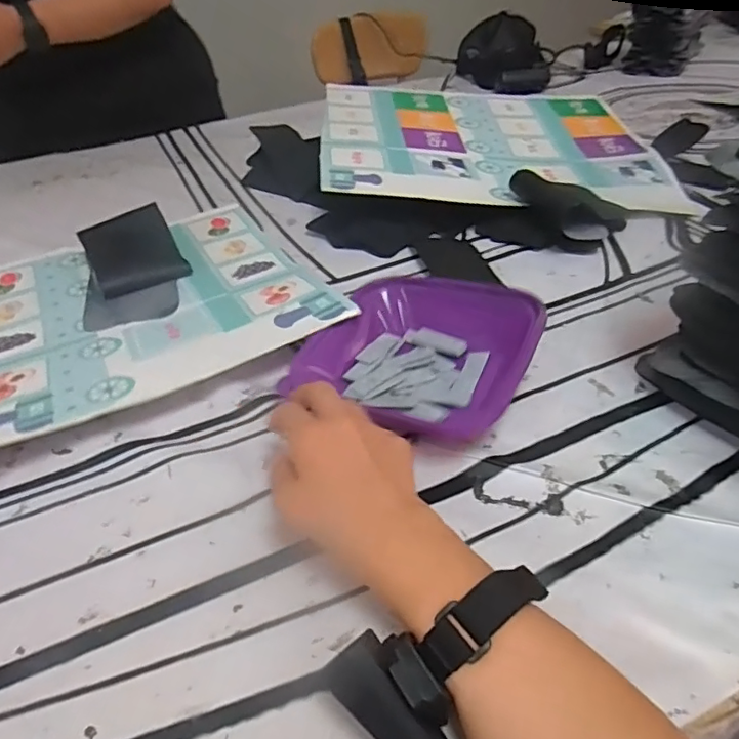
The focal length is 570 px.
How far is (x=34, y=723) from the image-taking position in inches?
12.30

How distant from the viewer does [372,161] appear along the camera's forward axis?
0.717 metres

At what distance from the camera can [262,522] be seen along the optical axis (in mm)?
400

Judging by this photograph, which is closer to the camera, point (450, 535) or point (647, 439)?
point (450, 535)

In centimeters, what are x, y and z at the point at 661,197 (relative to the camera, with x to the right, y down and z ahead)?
(35.9, -21.1, 70.8)

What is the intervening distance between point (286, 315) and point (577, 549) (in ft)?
1.074

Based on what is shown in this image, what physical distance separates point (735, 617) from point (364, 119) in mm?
744

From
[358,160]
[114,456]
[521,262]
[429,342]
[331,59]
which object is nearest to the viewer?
[114,456]

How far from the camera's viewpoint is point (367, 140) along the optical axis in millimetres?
766

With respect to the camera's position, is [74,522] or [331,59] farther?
[331,59]

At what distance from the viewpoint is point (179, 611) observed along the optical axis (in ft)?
1.177

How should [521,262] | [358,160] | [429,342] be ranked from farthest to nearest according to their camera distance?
1. [358,160]
2. [521,262]
3. [429,342]

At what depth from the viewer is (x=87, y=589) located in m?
0.369

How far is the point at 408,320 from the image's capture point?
21.60 inches

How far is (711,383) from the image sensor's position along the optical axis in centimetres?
41.2

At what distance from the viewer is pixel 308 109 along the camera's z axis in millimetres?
1162

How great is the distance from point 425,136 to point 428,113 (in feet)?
0.331

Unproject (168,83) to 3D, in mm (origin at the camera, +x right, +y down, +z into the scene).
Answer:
(-406, -577, 1170)

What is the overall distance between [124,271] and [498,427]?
456mm

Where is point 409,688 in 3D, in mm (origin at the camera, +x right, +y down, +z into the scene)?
(18, 147, 262)

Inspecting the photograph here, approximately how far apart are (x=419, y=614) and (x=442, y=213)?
20.58 inches

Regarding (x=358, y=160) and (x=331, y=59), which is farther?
(x=331, y=59)

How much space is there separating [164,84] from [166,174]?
362mm
